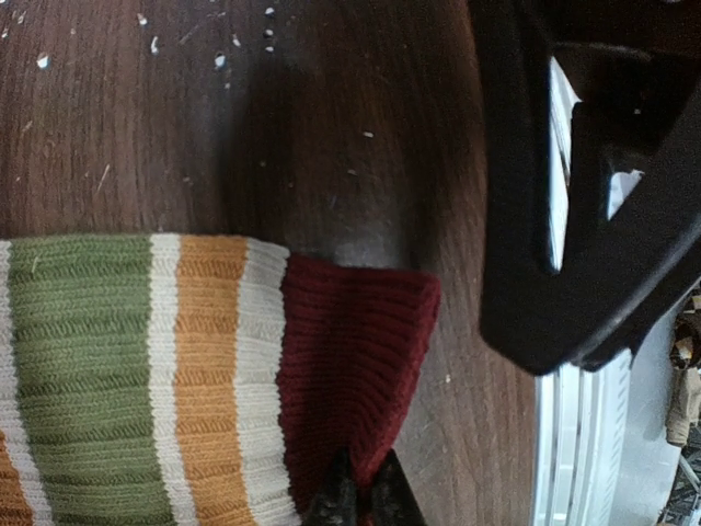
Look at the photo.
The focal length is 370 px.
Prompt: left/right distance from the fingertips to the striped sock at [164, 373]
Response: 0.044 meters to the left or so.

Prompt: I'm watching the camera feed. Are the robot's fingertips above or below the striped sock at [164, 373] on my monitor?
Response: The robot's fingertips appear below the striped sock at [164, 373] in the picture.

